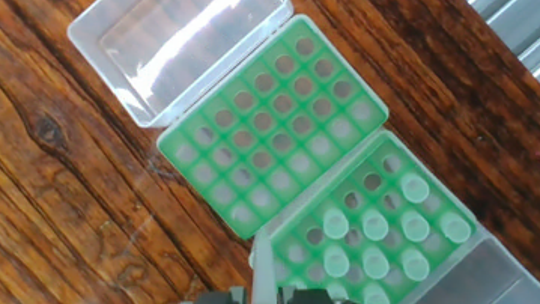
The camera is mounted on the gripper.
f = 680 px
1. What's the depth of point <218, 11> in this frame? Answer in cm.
about 53.3 cm
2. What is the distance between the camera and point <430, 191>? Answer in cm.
about 41.6 cm
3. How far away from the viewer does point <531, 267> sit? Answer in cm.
about 57.5 cm
